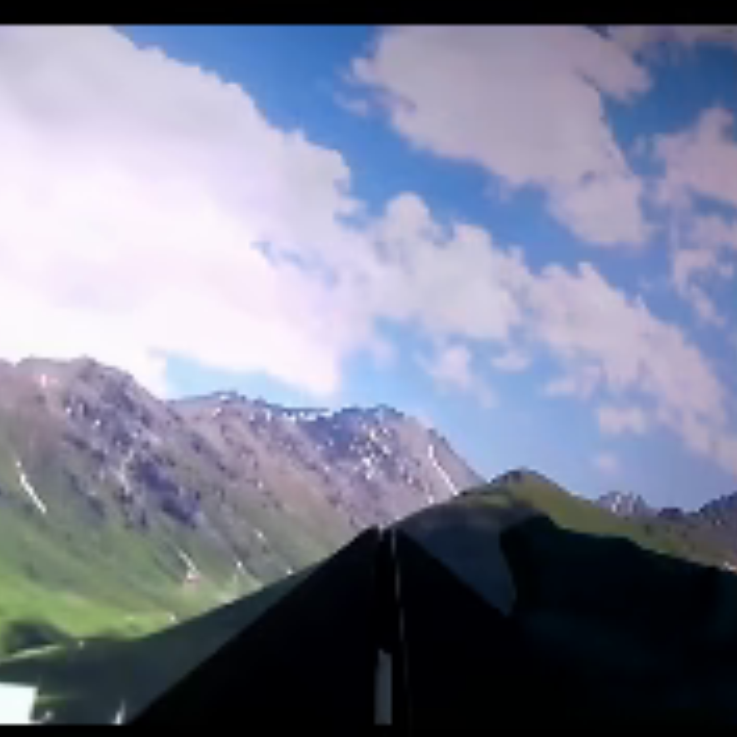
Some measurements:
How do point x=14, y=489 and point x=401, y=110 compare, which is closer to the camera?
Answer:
point x=14, y=489
